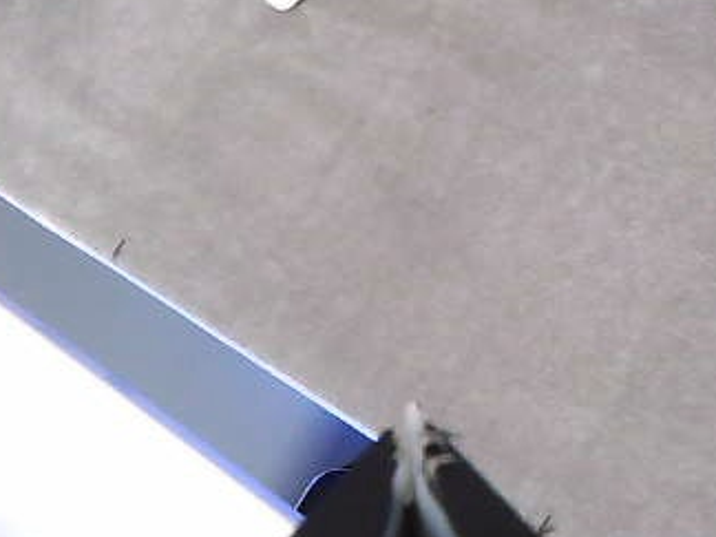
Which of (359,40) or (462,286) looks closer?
(462,286)

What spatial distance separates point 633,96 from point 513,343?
101 mm

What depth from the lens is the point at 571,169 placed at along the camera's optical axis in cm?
36.4

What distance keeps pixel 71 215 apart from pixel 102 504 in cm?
12.8

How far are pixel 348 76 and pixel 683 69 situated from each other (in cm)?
13.6

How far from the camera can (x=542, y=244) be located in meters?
0.361

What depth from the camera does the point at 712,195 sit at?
0.340 metres

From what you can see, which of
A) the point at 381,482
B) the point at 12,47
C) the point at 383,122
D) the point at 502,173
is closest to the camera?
the point at 381,482

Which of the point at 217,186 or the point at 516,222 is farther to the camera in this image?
the point at 217,186

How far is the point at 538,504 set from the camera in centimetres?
33.8

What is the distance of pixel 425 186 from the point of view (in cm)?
38.7

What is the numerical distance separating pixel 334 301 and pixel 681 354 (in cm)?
13.3

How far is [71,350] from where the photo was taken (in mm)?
473

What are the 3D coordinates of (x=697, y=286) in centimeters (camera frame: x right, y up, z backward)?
(11.6, -0.6, -33.4)

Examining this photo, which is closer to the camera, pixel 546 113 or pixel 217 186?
pixel 546 113

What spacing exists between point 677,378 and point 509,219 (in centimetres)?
8.5

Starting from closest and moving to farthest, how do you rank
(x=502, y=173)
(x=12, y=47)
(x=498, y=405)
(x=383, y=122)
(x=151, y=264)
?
(x=498, y=405) < (x=502, y=173) < (x=383, y=122) < (x=151, y=264) < (x=12, y=47)

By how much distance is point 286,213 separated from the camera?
1.345 ft

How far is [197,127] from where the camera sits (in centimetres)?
44.0

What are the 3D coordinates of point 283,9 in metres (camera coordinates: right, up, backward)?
(-0.032, 0.113, -0.437)

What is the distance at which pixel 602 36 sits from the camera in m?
0.372

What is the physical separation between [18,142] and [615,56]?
0.916ft

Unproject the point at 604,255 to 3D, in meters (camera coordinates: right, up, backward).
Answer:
(0.088, 0.005, -0.350)
